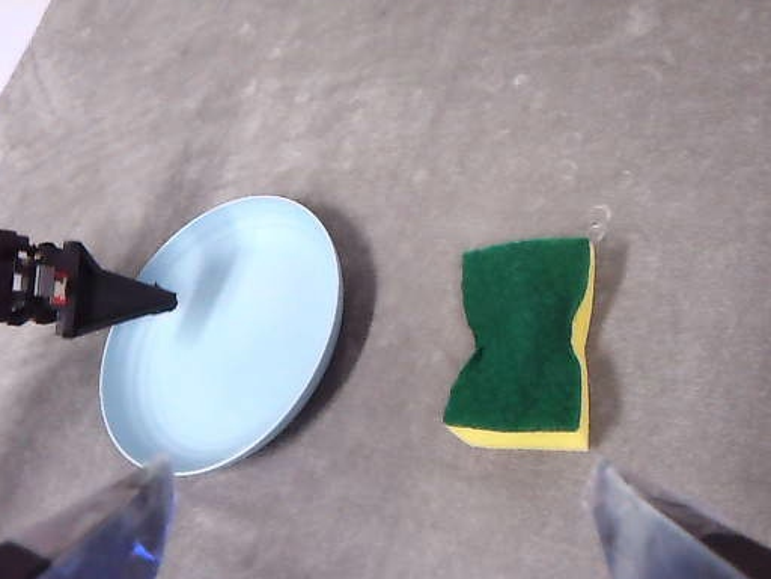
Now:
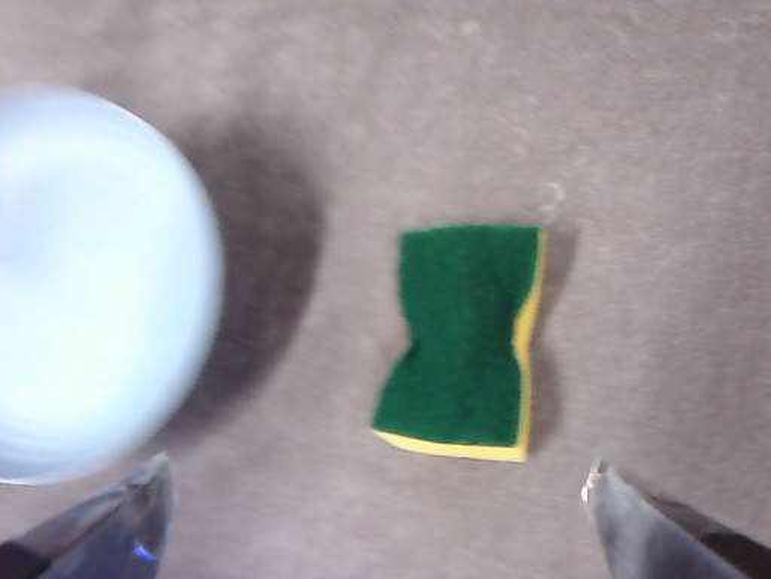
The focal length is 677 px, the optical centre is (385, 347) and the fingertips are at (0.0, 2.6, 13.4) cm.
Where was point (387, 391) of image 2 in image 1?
[456, 390]
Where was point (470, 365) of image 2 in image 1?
[531, 361]
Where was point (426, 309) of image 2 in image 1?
[488, 316]
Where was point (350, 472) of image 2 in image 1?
[426, 472]
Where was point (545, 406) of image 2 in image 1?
[605, 400]
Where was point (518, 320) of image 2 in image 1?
[574, 321]
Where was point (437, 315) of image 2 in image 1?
[498, 320]
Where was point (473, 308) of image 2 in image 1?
[531, 311]
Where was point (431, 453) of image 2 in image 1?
[499, 447]
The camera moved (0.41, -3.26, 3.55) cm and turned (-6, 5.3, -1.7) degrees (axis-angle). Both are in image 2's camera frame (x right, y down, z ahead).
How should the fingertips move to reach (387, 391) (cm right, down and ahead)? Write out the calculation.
Match in image 1: (456, 390)
Lens distortion: small
Corrected for the turn = (456, 390) rotated by (6, -5.3, 1.7) degrees = (393, 320)
Shift in y = 320 - 391 = -71 px
Pixels from centre = 320 - 347 = -27 px
Depth = (focal length × move down - pixels from centre × move ahead) / shift = (677 × (-3.26) - (-27) × 3.55) / (-71) = (-2207.02 - (-95.85)) / (-71) = -2111.17 / (-71) = 29.7 cm
Right of the camera = (x - centre x) × depth / focal length = (387 - 385) × 29.7 / 677 = 0.1 cm
Down from the camera = (y - centre y) × depth / focal length = (391 - 347) × 29.7 / 677 = 1.9 cm
Offset = (right, down, depth) - fingertips = (0.1, 1.9, 29.7) - (0.0, 2.6, 13.4) = (0.1, -0.7, 16.3) cm
Would closing now pinch that exact spot? no
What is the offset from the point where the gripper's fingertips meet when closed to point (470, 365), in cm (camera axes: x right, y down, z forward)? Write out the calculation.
Match in image 1: (531, 361)
Lens distortion: small
Corrected for the turn = (531, 361) rotated by (6, -5.3, 1.7) degrees = (467, 294)
Shift in y = 294 - 365 = -71 px
Pixels from centre = 294 - 347 = -53 px
Depth = (focal length × move down - pixels from centre × move ahead) / shift = (677 × (-3.26) - (-53) × 3.55) / (-71) = (-2207.02 - (-188.15)) / (-71) = -2018.87 / (-71) = 28.4 cm
Right of the camera = (x - centre x) × depth / focal length = (470 - 385) × 28.4 / 677 = 3.6 cm
Down from the camera = (y - centre y) × depth / focal length = (365 - 347) × 28.4 / 677 = 0.8 cm
Offset = (right, down, depth) - fingertips = (3.6, 0.8, 28.4) - (0.0, 2.6, 13.4) = (3.6, -1.8, 15.0) cm
Would closing now pinch that exact spot? no
